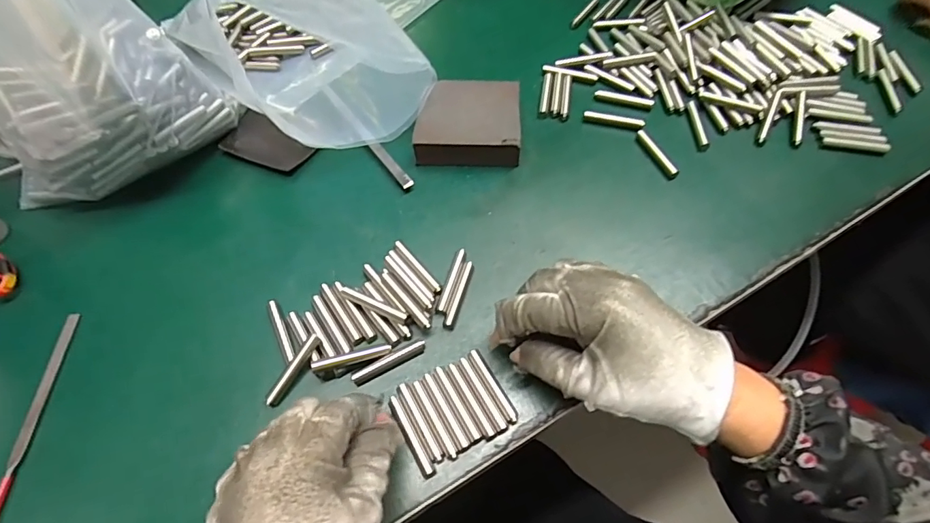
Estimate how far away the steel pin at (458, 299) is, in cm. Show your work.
Edges: (470, 261), (446, 328)
True size ≈ 4.8 cm
Size in pixels = √((470 − 446)² + (328 − 261)²) = 71 px
Focal length ≈ 480 px
Distance = focal length × true size ÷ size in pixels = 480 × 4.8 ÷ 71 = 32.5 cm
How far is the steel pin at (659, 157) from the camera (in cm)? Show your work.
Edges: (637, 131), (675, 177)
True size ≈ 4.6 cm
Size in pixels = √((675 − 637)² + (177 − 131)²) = 60 px
Distance = focal length × true size ÷ size in pixels = 480 × 4.6 ÷ 60 = 36.8 cm
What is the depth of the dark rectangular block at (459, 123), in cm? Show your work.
Edges: (413, 129), (521, 129)
True size ≈ 8.6 cm
Size in pixels = 521 − 413 = 108 px
Distance = focal length × true size ÷ size in pixels = 480 × 8.6 ÷ 108 = 38.2 cm
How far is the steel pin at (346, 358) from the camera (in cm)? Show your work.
Edges: (311, 369), (391, 347)
True size ≈ 5.1 cm
Size in pixels = √((391 − 311)² + (369 − 347)²) = 83 px
Distance = focal length × true size ÷ size in pixels = 480 × 5.1 ÷ 83 = 29.5 cm
